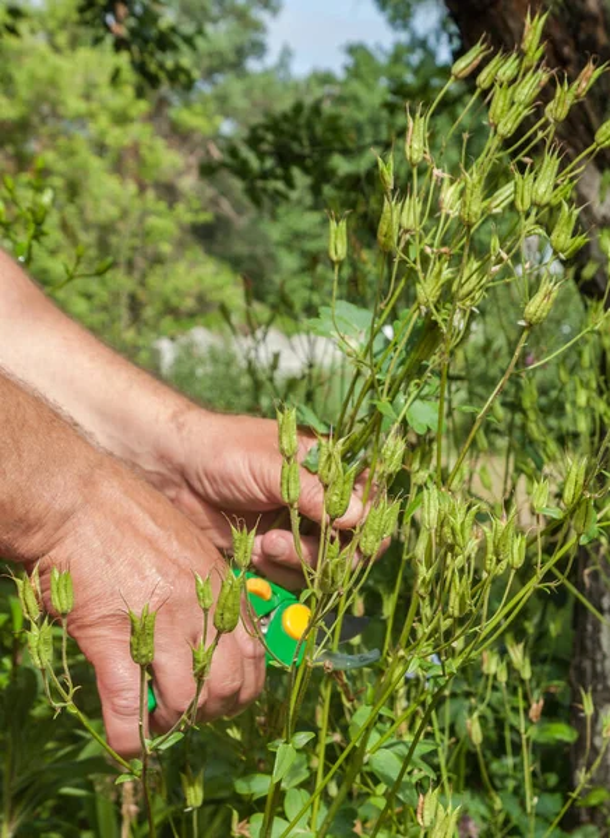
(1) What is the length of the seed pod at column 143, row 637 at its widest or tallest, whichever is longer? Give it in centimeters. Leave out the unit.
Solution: 2.4
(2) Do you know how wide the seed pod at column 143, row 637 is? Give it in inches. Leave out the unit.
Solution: 0.4
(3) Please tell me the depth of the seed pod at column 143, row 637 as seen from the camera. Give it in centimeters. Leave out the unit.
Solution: 57.8
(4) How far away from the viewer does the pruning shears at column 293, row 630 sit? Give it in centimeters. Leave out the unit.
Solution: 75.3
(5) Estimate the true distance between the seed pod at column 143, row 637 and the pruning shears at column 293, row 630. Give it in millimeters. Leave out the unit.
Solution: 185
